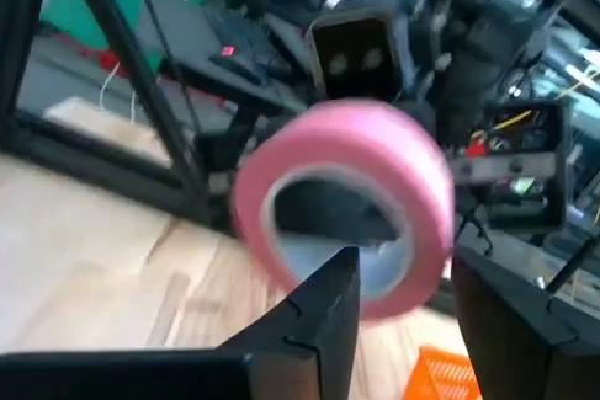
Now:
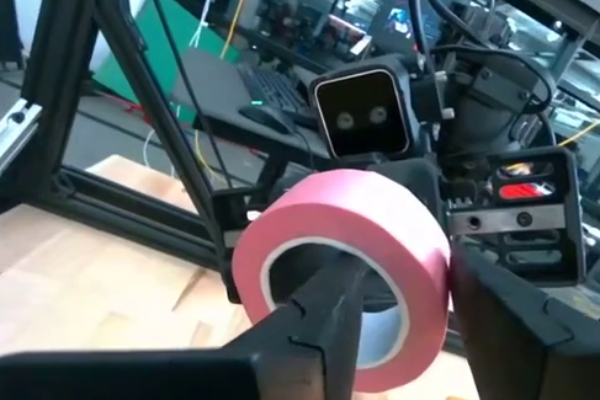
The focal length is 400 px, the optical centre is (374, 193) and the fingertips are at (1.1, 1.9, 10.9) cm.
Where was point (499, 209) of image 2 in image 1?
[491, 157]
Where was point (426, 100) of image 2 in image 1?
[421, 48]
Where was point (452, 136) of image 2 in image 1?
[443, 87]
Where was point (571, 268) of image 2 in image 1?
[553, 216]
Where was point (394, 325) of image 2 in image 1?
[398, 257]
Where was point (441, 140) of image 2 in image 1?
[433, 90]
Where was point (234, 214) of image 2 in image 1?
[216, 158]
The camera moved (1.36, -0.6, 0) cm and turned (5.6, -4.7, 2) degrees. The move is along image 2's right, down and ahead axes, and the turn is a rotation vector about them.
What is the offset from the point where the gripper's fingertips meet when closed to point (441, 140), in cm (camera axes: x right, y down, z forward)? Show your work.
Same point in image 1: (433, 90)
Lens distortion: small
With the camera's turn undone = (433, 90) rotated by (-5.6, 4.7, -2) degrees = (463, 127)
Shift in x = 463 − 441 = 22 px
Pixels from centre = 463 − 374 = 89 px
Depth = (focal length × move right − pixels from centre × move ahead) ÷ shift = (400 × 1.36 − 89 × 0) ÷ 22 = (544 − 0) ÷ 22 = 544 ÷ 22 = 24.7 cm
Right of the camera = (x − centre x) × depth ÷ focal length = (441 − 374) × 24.7 ÷ 400 = 4.1 cm
Down from the camera = (y − centre y) × depth ÷ focal length = (140 − 193) × 24.7 ÷ 400 = -3.3 cm
Offset = (right, down, depth) − fingertips = (4.1, -3.3, 24.7) − (1.1, 1.9, 10.9) = (3.0, -5.2, 13.8) cm
Between the fingers? no
